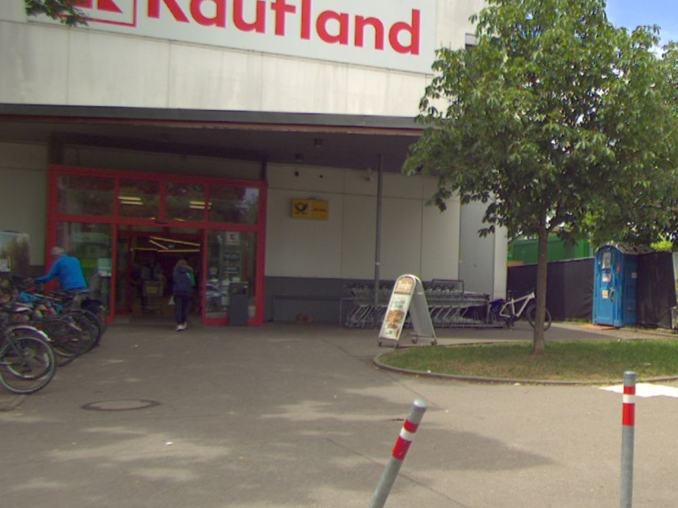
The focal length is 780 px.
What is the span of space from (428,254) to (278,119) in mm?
7439

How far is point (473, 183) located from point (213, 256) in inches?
356

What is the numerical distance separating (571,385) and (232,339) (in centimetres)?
812

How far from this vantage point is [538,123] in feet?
39.2

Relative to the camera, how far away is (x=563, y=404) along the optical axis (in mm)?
8535

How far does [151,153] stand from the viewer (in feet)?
72.4

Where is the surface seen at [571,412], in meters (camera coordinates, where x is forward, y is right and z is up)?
(8.10, 2.49, -1.64)

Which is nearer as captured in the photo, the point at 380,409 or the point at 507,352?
the point at 380,409

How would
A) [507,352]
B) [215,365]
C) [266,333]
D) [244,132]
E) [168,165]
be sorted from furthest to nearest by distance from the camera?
[168,165] → [244,132] → [266,333] → [507,352] → [215,365]

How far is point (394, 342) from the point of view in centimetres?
1519

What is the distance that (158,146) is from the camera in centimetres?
2130

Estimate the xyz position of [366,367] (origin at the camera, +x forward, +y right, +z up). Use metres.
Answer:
(12.18, 0.45, -1.69)

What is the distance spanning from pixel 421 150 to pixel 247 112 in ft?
15.6

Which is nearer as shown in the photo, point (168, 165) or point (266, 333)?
point (266, 333)

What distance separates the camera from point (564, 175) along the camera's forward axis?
12454 mm

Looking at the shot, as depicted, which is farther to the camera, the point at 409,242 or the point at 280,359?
the point at 409,242

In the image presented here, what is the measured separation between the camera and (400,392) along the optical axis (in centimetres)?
965

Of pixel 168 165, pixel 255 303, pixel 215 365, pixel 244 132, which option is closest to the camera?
pixel 215 365

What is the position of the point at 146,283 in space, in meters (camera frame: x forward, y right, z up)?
(24.65, -5.59, -0.88)

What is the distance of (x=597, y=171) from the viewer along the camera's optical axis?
1346 centimetres

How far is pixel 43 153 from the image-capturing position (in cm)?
2159

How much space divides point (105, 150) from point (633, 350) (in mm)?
14727

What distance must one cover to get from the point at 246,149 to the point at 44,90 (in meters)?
5.23
